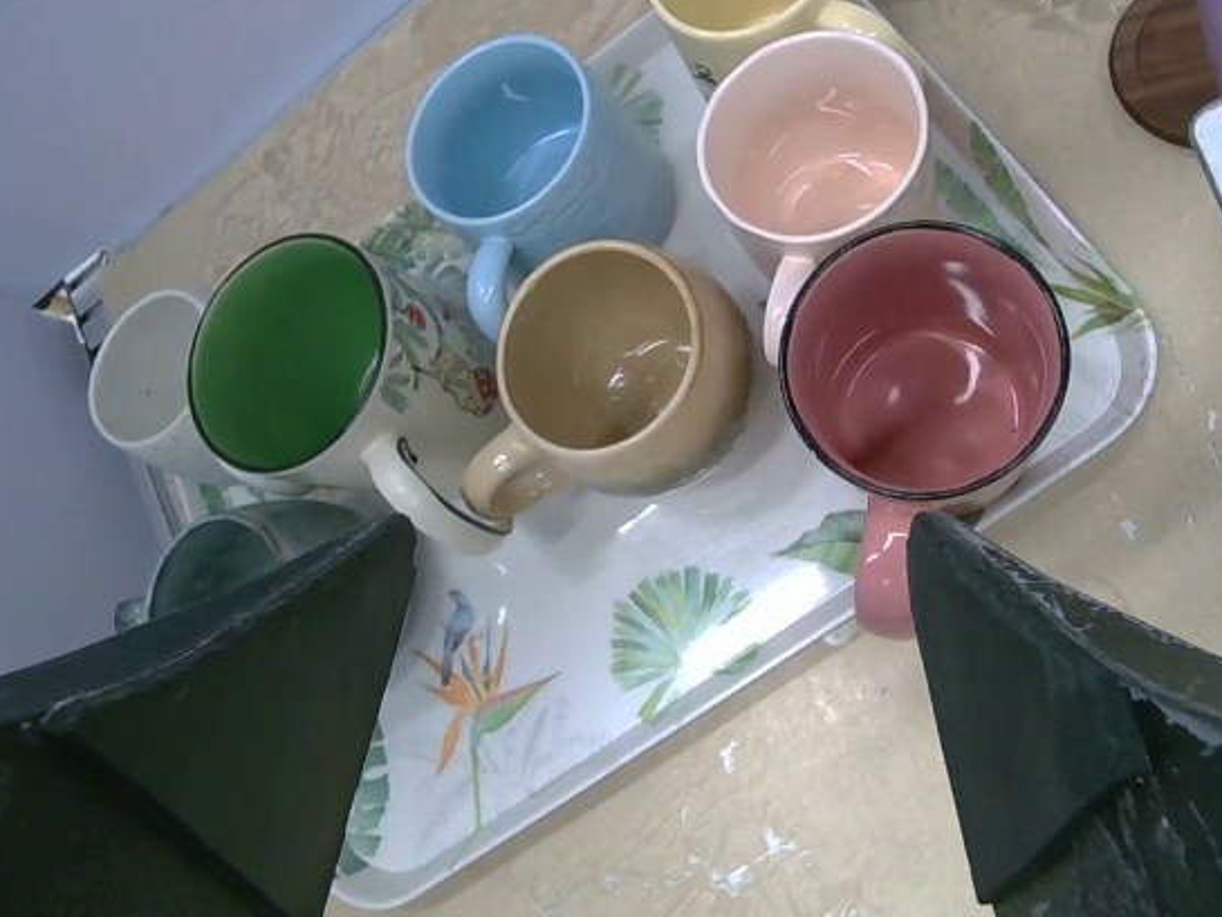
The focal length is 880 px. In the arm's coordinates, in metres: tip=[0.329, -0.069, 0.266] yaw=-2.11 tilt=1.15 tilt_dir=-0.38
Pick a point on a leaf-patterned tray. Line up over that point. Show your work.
Leaf-patterned tray: at (557, 653)
Going straight down, the gripper lands at: (873, 600)
Offset right in the picture ≈ -0.146 m
Offset up in the picture ≈ -0.021 m
Picture right, in the arm's axes = (cos(yaw), sin(yaw)) = (cos(-2.11), sin(-2.11)) = (-0.513, -0.858)
Picture up, in the arm's axes = (-sin(yaw), cos(yaw)) = (0.858, -0.513)
Move = offset right · picture right + offset up · picture up = -0.146 · (-0.513, -0.858) + (-0.021) · (0.858, -0.513) = (0.057, 0.136) m
New position = tip + move = (0.329, -0.069) + (0.057, 0.136) = (0.386, 0.067) m
Length of the move = √(0.057² + 0.136²) = 0.147 m
Lined up already (within 0.02 m)? 0.147 ≥ 0.02, so no
